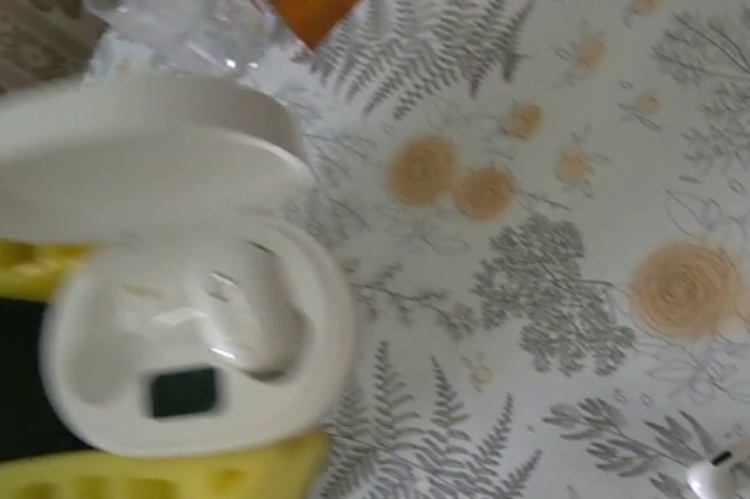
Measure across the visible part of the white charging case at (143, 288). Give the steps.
Actual size ≈ 5.9 cm
Opposite edges: (81, 88), (196, 454)
Apparent size = √((196 − 81)² + (454 − 88)²) = 384 px
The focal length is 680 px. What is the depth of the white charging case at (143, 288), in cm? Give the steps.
Depth = focal length × actual size ÷ apparent size = 680 × 5.9 ÷ 384 = 10.4 cm
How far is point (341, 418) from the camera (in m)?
0.341
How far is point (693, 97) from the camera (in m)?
0.289
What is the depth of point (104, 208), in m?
0.113
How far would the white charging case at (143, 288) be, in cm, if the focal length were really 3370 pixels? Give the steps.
Depth = focal length × actual size ÷ apparent size = 3370 × 5.9 ÷ 384 = 51.8 cm
